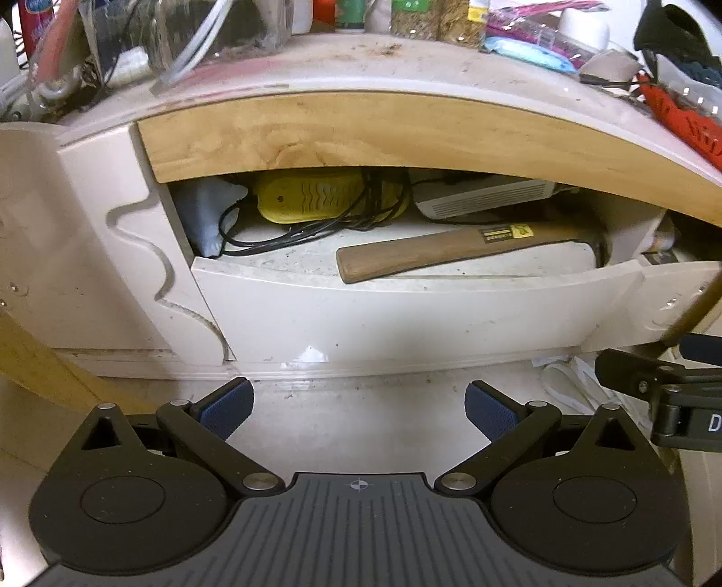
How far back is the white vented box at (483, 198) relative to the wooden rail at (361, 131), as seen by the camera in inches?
5.4

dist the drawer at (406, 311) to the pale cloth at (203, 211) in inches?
8.1

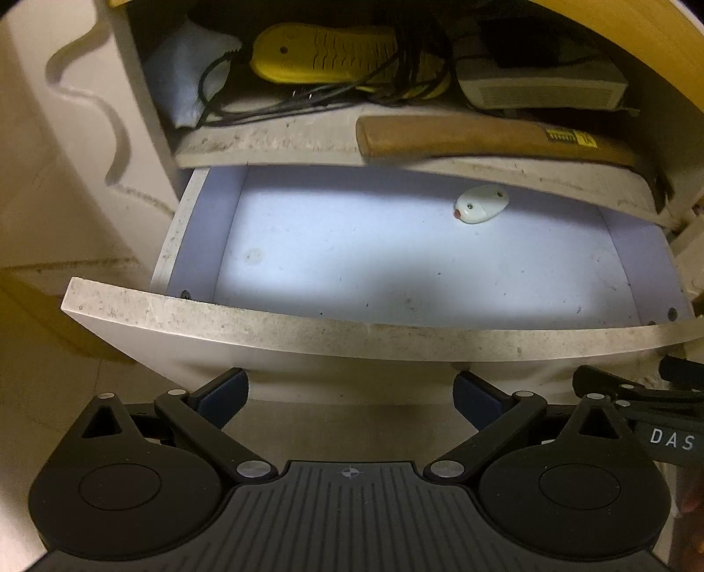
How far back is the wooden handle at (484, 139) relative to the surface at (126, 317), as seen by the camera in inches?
2.6

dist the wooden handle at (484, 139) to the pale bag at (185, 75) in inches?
7.9

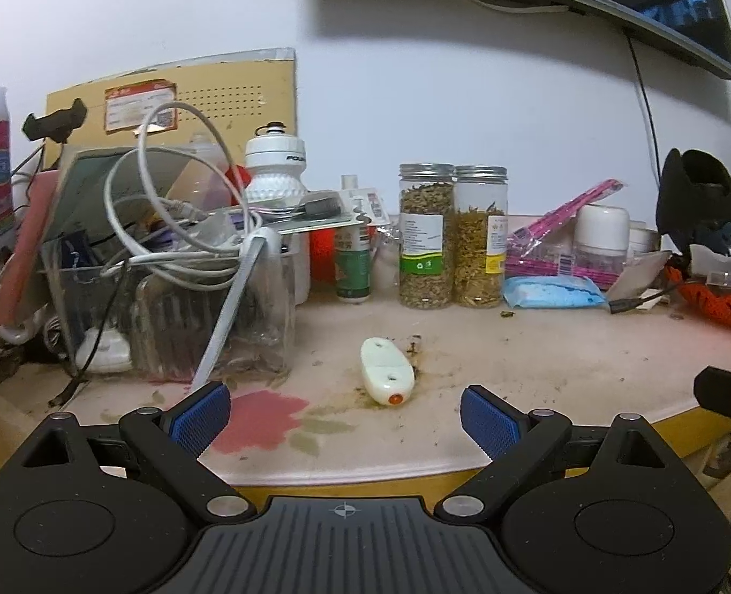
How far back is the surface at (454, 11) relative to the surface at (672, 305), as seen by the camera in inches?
3.6

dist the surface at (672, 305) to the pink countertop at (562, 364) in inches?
10.7

